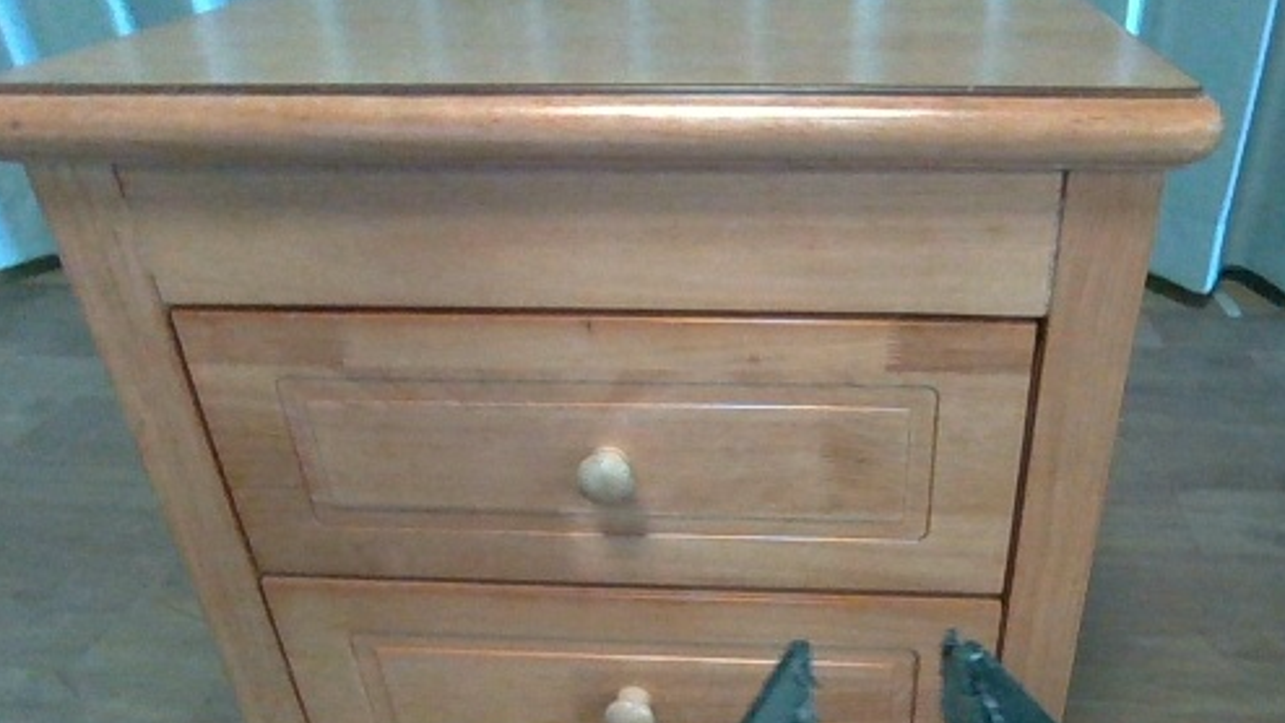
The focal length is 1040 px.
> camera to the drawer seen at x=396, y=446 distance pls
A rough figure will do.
47 cm
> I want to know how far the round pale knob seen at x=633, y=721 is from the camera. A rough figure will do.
54 cm
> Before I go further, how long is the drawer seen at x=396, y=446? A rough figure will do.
37 cm
